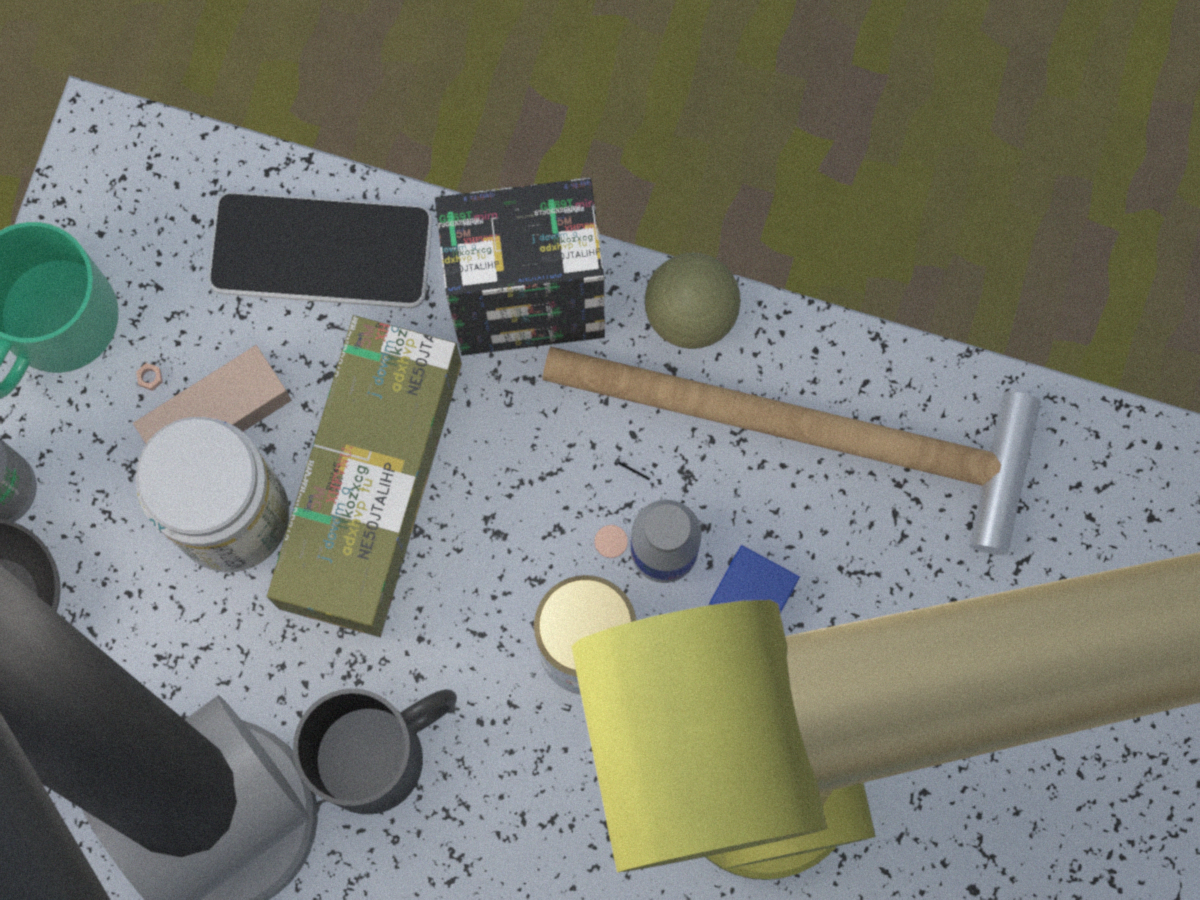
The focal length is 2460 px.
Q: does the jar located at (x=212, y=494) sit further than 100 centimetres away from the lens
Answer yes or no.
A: yes
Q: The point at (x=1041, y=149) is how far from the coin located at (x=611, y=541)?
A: approximately 100 centimetres
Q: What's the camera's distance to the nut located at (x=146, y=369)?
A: approximately 172 centimetres
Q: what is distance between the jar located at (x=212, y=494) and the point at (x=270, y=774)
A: approximately 18 centimetres
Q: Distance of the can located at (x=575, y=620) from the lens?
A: approximately 157 centimetres
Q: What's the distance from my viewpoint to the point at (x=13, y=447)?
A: approximately 172 centimetres
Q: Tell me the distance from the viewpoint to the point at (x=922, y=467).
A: approximately 169 centimetres
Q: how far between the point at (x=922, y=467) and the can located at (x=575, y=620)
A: approximately 28 centimetres
